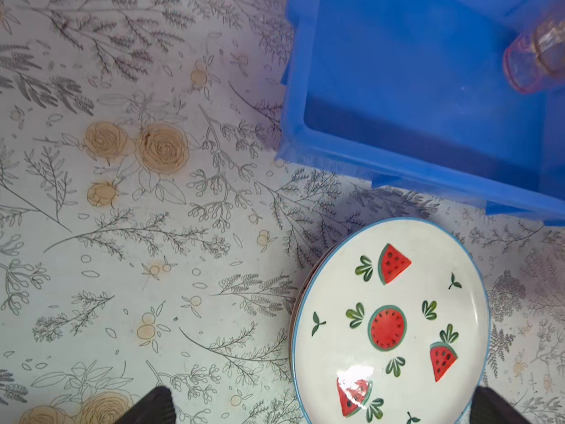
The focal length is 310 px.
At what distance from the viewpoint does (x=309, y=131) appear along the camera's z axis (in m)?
0.196

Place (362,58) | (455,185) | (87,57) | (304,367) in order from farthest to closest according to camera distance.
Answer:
(362,58), (87,57), (304,367), (455,185)

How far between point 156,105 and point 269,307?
18.6cm

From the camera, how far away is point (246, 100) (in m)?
0.290

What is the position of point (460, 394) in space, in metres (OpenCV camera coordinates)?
(0.179, 0.172, 0.280)

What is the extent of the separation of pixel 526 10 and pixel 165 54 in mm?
389

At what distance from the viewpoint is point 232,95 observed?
28.8 cm

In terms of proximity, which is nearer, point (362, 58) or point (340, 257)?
point (340, 257)

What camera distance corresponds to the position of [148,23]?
27.8cm

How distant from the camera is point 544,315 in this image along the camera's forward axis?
352 mm

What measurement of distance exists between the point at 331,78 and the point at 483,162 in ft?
0.664

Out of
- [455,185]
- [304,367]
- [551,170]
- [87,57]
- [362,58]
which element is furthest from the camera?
[551,170]

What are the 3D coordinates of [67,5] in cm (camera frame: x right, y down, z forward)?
(-16.0, -14.6, 26.7)

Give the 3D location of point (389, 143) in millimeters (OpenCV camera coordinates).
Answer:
(113, -66, 311)

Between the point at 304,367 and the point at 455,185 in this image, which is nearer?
the point at 455,185

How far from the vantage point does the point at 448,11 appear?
336mm

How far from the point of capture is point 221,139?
0.284m

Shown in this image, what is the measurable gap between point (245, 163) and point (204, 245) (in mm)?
77

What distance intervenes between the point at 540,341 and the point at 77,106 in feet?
1.792

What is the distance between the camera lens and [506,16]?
341 mm

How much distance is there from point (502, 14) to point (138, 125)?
1.343 ft

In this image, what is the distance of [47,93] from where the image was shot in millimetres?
261

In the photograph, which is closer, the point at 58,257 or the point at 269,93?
the point at 58,257
